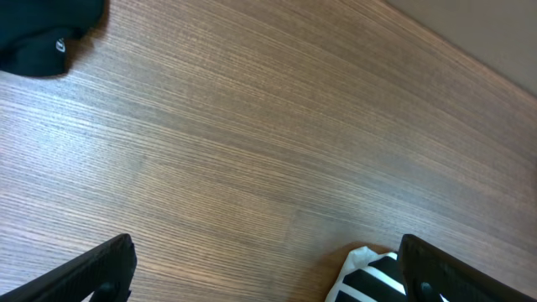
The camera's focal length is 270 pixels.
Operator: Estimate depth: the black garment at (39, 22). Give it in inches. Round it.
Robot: 9 inches.
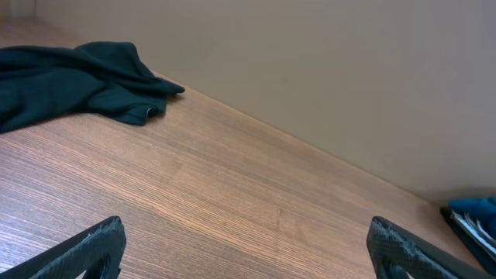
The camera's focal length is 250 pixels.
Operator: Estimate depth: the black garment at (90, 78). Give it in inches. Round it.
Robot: 16 inches.
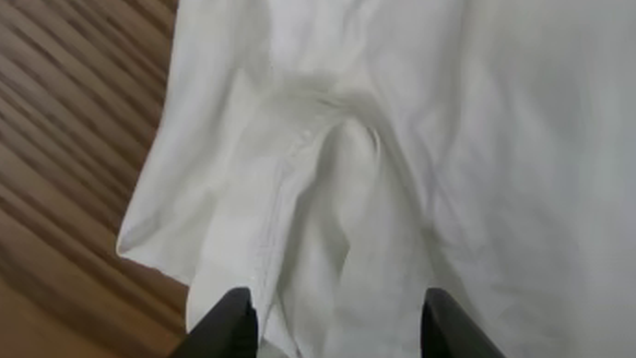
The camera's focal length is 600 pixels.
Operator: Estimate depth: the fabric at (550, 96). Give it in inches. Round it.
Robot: 7 inches.
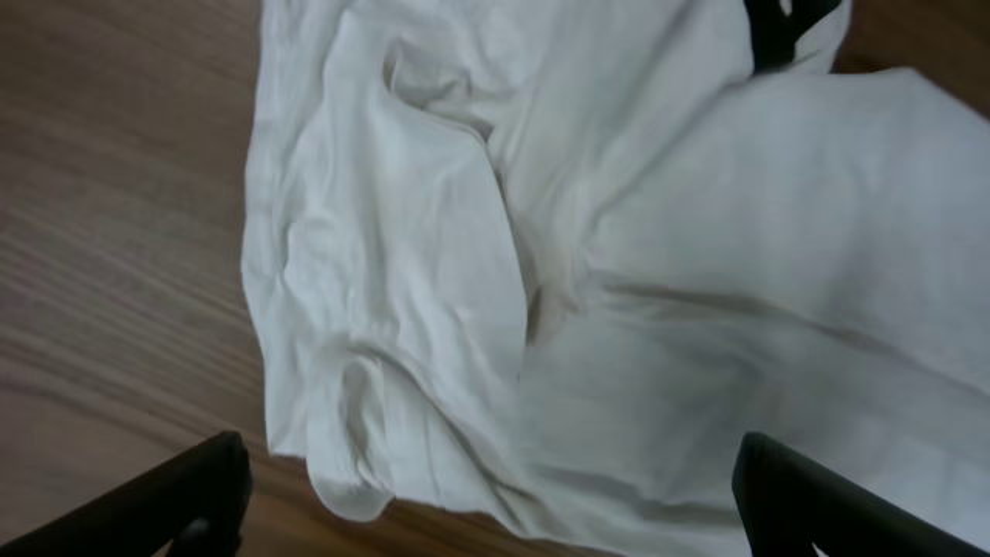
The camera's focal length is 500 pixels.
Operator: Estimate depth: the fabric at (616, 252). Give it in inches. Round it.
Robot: 10 inches.
